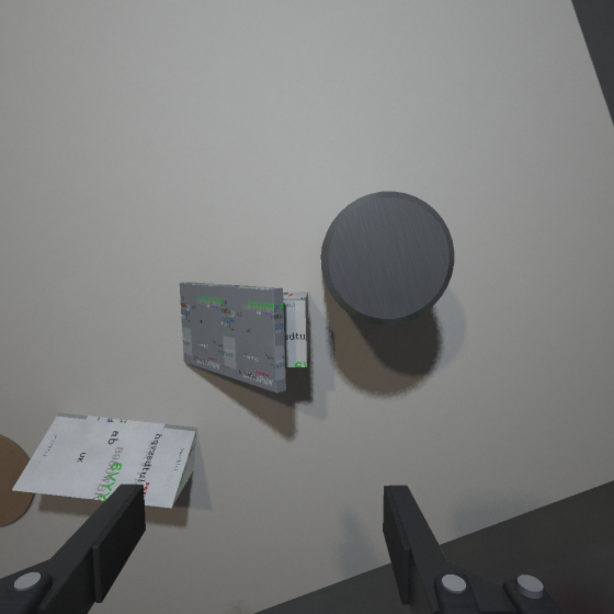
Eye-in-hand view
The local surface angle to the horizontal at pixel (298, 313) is 0 deg.
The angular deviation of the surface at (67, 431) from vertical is 34 deg.
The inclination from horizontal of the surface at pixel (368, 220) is 0 deg.
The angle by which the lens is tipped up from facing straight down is 7 deg.
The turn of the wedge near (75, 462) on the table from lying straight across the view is 6 deg.
